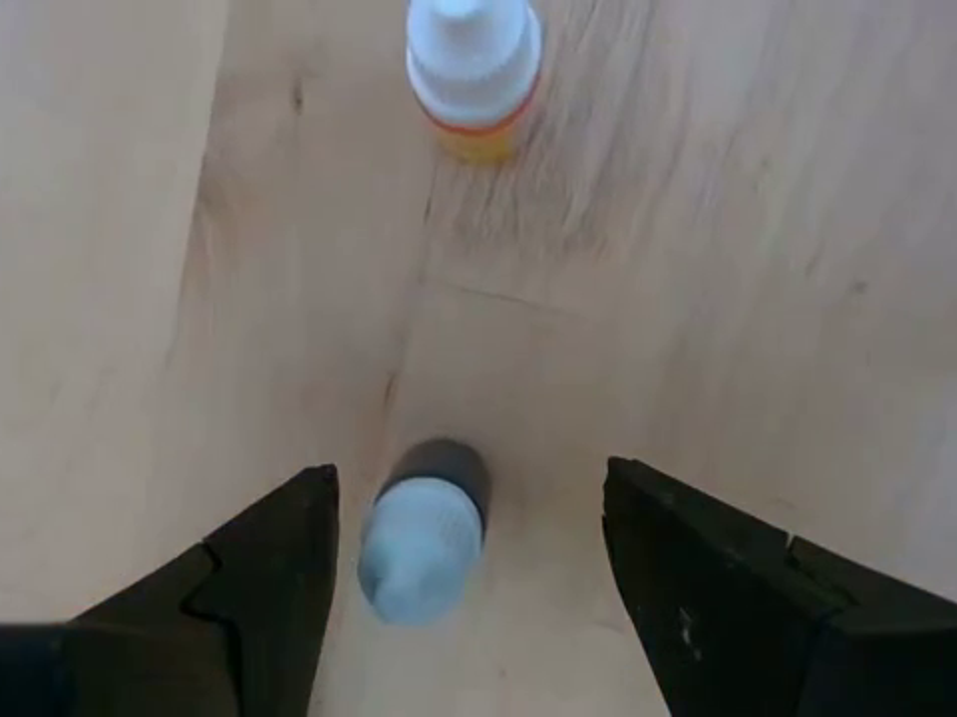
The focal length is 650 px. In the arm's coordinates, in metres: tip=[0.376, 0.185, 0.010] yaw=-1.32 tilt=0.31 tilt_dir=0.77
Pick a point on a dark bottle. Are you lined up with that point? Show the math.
Dark bottle: at (425, 528)
Where the gripper would land: (466, 476)
Offset right in the image ≈ -0.003 m
Offset up in the image ≈ 0.000 m
Image right, in the arm's axes = (cos(yaw), sin(yaw)) = (cos(-1.32), sin(-1.32)) = (0.248, -0.969)
Image up, in the arm's axes = (-sin(yaw), cos(yaw)) = (0.969, 0.248)
Move = offset right × image right + offset up × image up = -0.003 × (0.248, -0.969) + 0.000 × (0.969, 0.248) = (-0.001, 0.003) m
Target = tip + move = (0.376, 0.185) + (-0.001, 0.003) = (0.375, 0.188) m
Length of the move = √((-0.001)² + 0.003²) = 0.003 m
Lined up (within 0.02 m)? 0.003 < 0.02, so yes
